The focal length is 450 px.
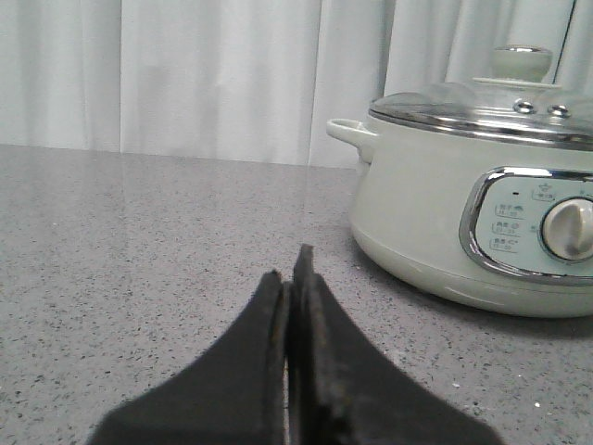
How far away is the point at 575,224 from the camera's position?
0.280 meters

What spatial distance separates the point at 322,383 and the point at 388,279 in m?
0.324

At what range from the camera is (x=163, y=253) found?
0.402m

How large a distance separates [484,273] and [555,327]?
7.5cm

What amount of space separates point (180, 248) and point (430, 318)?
0.733 ft

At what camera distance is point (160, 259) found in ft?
1.278

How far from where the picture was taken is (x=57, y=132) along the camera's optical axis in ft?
2.460

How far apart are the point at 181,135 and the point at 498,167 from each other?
0.578 m

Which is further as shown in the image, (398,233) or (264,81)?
(264,81)

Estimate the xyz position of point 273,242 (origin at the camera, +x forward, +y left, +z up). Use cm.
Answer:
(44.4, 2.3, -4.0)

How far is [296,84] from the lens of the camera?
745 millimetres

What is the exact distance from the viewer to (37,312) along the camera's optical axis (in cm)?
30.0

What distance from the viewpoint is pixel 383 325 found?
0.314 meters

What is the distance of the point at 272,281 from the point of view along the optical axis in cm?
12.0

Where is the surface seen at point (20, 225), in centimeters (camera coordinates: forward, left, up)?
(43.9, 26.5, -2.3)

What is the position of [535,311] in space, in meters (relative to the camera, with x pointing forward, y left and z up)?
(0.316, -0.164, -0.075)

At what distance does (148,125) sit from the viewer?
0.753m

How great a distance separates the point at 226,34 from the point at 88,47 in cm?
20.9

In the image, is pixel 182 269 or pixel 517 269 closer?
pixel 517 269

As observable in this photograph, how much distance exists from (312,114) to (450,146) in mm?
474

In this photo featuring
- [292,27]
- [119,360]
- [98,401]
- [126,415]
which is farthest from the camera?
[292,27]

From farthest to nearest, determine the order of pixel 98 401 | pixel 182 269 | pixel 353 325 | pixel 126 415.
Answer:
pixel 182 269 → pixel 98 401 → pixel 353 325 → pixel 126 415

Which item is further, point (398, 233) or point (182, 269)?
point (182, 269)
